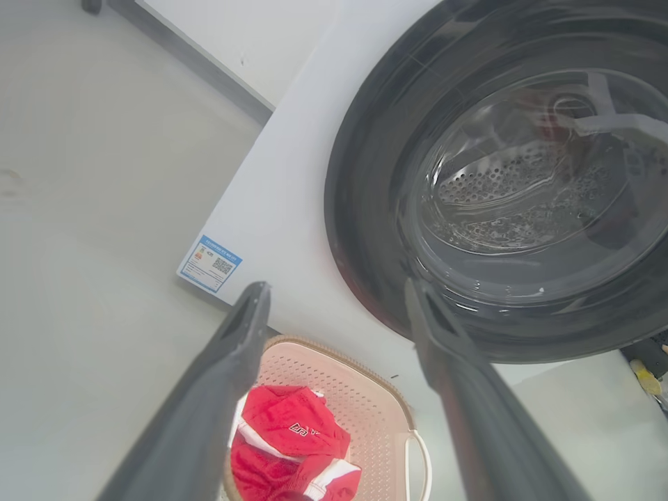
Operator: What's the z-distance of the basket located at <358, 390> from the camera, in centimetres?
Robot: Approx. 54.5 centimetres.
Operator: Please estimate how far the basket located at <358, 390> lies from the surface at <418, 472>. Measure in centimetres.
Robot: Approx. 14.5 centimetres.
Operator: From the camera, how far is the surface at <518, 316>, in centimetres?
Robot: Approx. 42.4 centimetres.
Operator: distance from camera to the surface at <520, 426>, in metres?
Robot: Approx. 0.060 metres.
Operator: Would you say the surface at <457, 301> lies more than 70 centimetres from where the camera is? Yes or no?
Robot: No.
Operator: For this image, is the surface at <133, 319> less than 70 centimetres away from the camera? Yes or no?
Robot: Yes.
